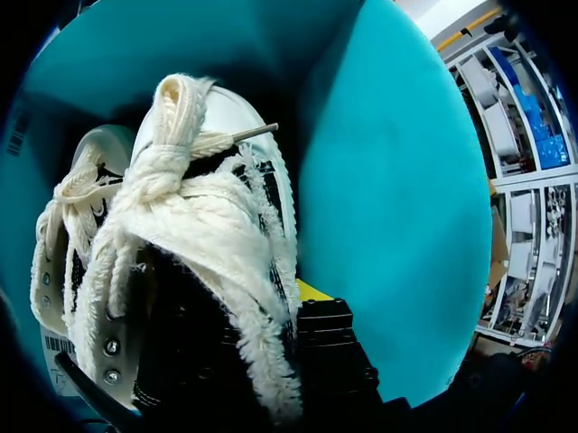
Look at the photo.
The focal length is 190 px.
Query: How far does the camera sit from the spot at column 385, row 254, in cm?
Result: 7.8 centimeters
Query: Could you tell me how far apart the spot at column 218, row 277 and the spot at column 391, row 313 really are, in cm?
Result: 7.6 centimeters
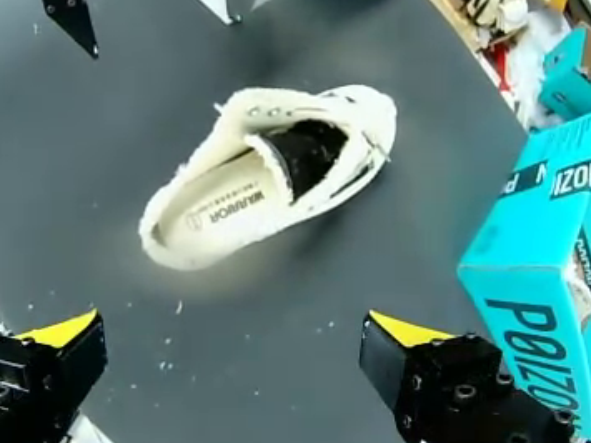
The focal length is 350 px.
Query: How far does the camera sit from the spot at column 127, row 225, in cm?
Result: 28.9 centimeters
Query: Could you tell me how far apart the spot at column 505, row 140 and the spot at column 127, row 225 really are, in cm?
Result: 51.1 centimeters
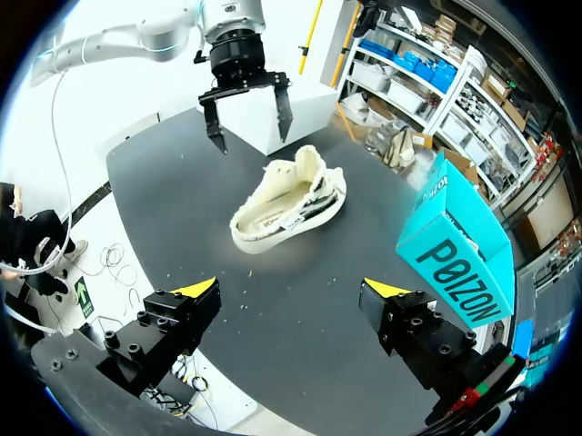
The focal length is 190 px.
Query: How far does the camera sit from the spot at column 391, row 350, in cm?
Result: 6.4 centimeters
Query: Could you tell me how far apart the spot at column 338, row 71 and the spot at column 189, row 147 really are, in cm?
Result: 194.1 centimeters
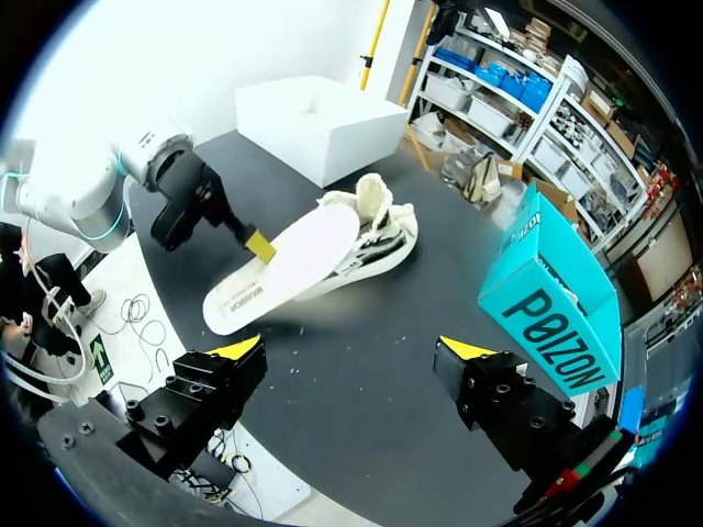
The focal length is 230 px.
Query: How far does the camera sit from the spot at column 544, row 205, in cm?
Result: 40.7 centimeters
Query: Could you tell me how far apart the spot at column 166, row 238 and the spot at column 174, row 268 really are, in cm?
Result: 13.2 centimeters
